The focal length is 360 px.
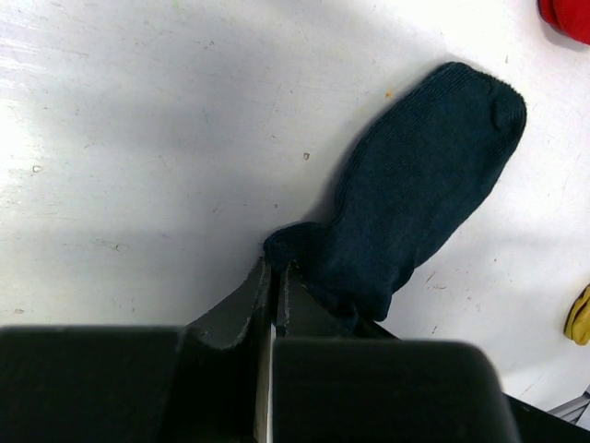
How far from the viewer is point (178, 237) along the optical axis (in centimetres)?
13.1

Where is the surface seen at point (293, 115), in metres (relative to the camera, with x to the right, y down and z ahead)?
(0.000, -0.039, 0.132)

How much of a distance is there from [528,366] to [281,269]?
0.366m

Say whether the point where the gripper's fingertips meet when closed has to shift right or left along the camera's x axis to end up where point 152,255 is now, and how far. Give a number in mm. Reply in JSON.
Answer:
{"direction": "left", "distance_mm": 45}

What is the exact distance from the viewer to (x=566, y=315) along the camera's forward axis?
0.359 m

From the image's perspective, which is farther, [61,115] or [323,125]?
[323,125]

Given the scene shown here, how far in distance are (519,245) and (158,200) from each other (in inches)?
9.61

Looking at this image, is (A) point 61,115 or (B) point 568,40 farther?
(B) point 568,40

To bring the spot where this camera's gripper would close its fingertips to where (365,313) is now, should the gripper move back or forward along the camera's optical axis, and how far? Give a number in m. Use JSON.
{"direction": "forward", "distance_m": 0.038}

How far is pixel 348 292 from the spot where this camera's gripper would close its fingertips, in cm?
4.5

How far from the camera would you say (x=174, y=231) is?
0.129 metres

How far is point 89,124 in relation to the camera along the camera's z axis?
0.103m

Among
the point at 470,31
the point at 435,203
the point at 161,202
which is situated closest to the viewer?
the point at 161,202

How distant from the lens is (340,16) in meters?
0.124

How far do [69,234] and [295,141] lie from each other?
83 mm

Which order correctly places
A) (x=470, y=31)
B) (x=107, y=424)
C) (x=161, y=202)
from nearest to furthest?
(x=107, y=424) < (x=161, y=202) < (x=470, y=31)

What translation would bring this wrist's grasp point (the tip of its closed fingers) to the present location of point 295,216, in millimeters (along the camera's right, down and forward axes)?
(7, -21, 2)

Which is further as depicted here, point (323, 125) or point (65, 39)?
point (323, 125)

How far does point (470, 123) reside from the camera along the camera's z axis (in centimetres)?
16.8

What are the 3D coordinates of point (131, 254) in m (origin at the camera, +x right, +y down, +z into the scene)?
(-0.057, 0.011, 0.126)

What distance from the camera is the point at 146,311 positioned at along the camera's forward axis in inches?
5.42

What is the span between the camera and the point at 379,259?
177mm

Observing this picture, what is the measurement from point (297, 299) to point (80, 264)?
2.96 inches

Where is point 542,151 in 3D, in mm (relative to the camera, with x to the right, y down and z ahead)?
(151, -44, 217)

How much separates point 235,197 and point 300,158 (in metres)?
0.029

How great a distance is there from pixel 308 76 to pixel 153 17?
0.174 ft

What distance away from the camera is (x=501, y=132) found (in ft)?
0.584
